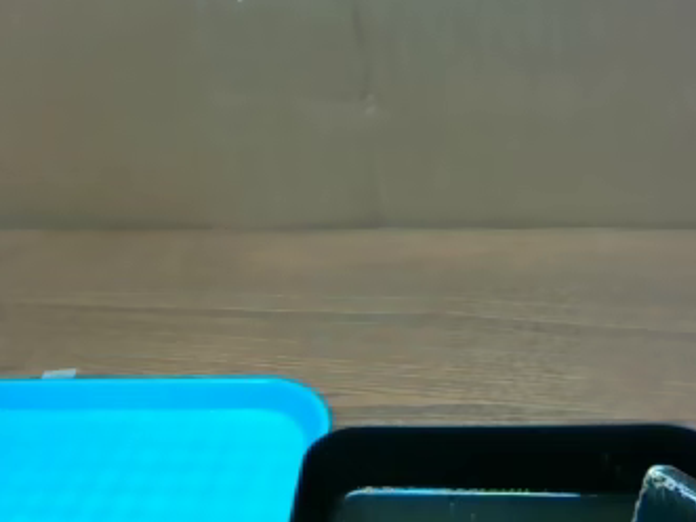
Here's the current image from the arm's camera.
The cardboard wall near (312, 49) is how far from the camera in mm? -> Maybe 590mm.
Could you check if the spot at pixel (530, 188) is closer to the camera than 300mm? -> No
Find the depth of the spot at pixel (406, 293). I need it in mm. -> It's roughly 532mm from the lens.
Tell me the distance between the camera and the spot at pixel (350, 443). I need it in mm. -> It's 329mm away.
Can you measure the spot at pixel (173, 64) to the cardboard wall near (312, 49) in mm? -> roughly 137mm
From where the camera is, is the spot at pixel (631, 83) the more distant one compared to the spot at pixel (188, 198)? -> No
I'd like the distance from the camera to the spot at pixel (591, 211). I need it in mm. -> It's roughly 599mm from the lens.
